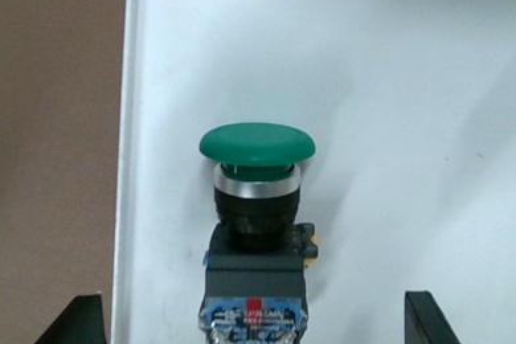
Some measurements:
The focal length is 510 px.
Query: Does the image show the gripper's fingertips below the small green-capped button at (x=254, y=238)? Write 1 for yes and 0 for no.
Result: 1
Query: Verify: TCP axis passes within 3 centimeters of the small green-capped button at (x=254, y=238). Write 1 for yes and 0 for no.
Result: 1
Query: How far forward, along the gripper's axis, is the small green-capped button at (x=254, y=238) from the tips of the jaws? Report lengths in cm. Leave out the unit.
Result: 1.1
